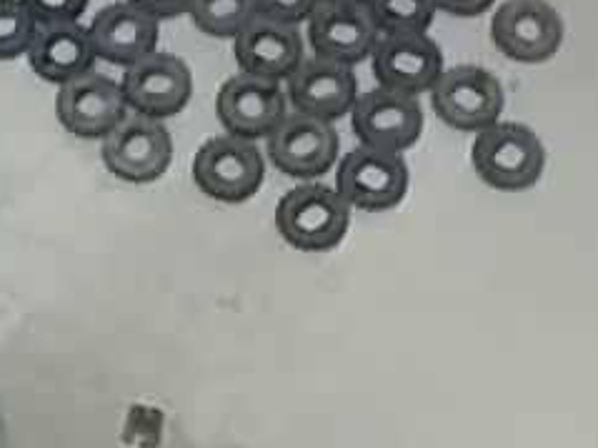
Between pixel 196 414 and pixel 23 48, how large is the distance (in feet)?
0.210

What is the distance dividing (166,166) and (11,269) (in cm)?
2.8

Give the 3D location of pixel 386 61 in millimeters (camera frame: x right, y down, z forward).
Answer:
(14, -25, 251)

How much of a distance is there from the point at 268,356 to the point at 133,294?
2.2 cm

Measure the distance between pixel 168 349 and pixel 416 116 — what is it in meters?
0.053

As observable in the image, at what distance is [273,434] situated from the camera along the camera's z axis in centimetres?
23.1

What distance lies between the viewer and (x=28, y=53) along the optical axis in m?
0.248

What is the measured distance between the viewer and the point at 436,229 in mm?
243

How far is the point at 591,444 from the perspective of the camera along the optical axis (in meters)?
0.234

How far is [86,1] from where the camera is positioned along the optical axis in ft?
0.825

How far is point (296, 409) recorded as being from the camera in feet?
0.763

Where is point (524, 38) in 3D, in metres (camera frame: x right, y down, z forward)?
(0.035, -0.029, 0.252)

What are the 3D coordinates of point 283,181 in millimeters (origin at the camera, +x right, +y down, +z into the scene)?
(-2, -6, 243)

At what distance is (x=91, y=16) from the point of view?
0.822ft

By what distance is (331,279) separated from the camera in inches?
9.41

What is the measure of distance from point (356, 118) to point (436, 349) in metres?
0.038

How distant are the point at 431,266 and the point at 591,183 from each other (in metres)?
0.028

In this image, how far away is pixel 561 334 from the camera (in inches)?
9.43
